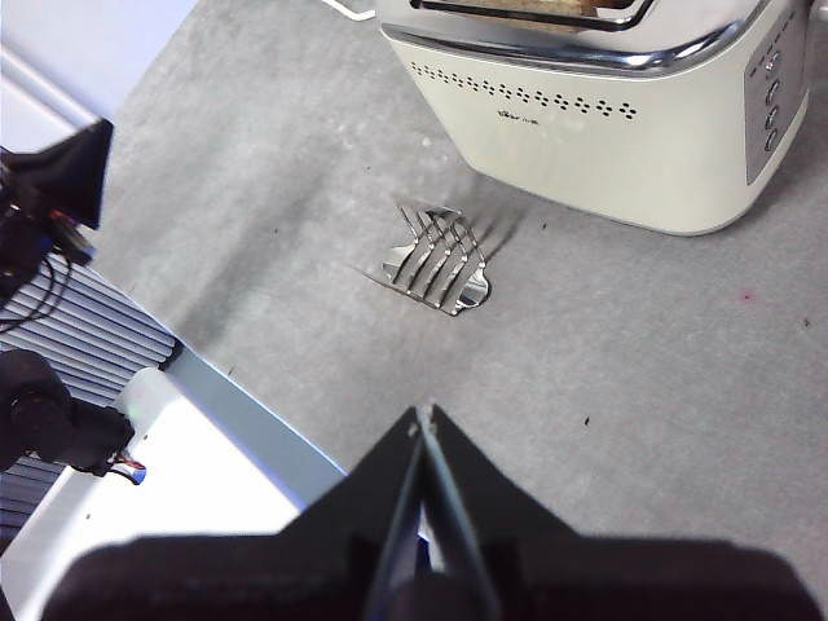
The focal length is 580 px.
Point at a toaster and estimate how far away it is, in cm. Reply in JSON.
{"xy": [644, 113], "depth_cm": 30.4}
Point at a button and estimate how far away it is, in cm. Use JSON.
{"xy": [771, 65], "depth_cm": 30.1}
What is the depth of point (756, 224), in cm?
40.1
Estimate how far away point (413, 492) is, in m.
0.10
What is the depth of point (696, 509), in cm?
34.8
